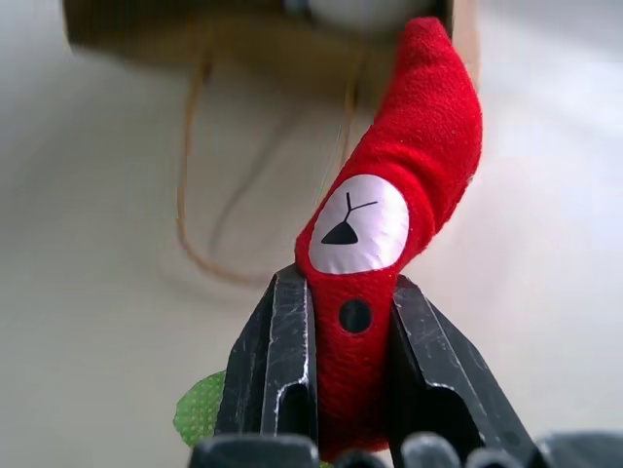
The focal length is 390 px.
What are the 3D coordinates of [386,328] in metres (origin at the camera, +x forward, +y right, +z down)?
(0.068, 0.014, 0.016)

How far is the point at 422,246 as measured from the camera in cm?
8.1

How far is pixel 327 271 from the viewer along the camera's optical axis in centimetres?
7.2

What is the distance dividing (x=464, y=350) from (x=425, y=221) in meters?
0.03

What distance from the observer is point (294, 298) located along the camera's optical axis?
6.9 centimetres

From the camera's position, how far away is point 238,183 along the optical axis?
210 mm

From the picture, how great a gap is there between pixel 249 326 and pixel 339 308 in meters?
0.02

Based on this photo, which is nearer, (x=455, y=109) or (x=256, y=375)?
(x=256, y=375)

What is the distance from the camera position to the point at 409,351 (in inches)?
2.42

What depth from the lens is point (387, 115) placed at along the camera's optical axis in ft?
0.30

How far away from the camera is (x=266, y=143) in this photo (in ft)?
0.71

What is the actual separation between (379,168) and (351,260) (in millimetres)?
24

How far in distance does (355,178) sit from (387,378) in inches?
1.65

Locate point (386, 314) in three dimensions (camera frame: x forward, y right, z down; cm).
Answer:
(6.9, 1.4, 1.4)

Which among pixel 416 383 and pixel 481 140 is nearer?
pixel 416 383

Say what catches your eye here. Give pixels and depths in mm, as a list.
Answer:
- red chili toy [389,223]: 76 mm

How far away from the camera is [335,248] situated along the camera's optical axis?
0.243 ft
